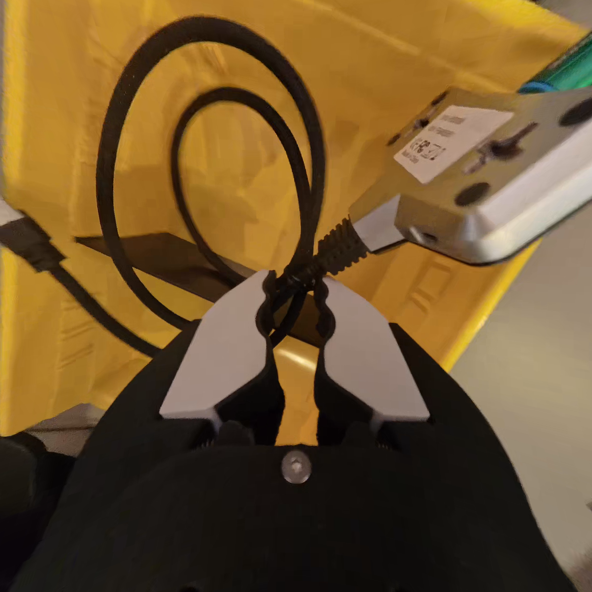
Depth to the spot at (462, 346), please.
I'd estimate 10.5 centimeters.
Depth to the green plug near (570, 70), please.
I'd estimate 6.6 centimeters.
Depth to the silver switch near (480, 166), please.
I'd estimate 6.2 centimeters.
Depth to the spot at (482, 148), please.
I'd estimate 6.5 centimeters.
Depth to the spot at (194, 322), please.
I'd estimate 9.1 centimeters.
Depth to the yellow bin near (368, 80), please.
I'd estimate 12.7 centimeters.
